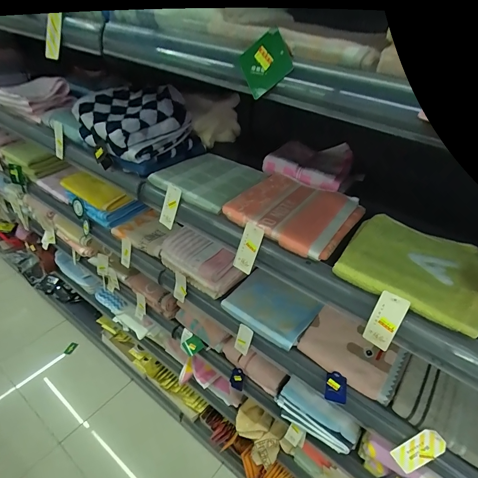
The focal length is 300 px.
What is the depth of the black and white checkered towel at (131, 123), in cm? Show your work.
Endpoints: (74, 116), (190, 117)
Physical size ≈ 23.6 cm
Size in pixels = √((190 - 74)² + (117 - 116)²) = 116 px
Distance = focal length · physical size / size in pixels = 300 · 23.6 / 116 = 61.0 cm
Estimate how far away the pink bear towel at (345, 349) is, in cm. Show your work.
Endpoints: (310, 324), (398, 382)
Physical size ≈ 21.2 cm
Size in pixels = √((398 - 310)² + (382 - 324)²) = 105 px
Distance = focal length · physical size / size in pixels = 300 · 21.2 / 105 = 60.6 cm
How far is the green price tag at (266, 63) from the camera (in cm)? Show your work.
Endpoints: (246, 80), (287, 46)
Physical size ≈ 5.4 cm
Size in pixels = √((287 - 246)² + (80 - 46)²) = 53 px
Distance = focal length · physical size / size in pixels = 300 · 5.4 / 53 = 30.6 cm
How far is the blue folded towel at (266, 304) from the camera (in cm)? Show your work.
Endpoints: (236, 288), (305, 329)
Physical size ≈ 18.5 cm
Size in pixels = √((305 - 236)² + (329 - 288)²) = 80 px
Distance = focal length · physical size / size in pixels = 300 · 18.5 / 80 = 69.4 cm
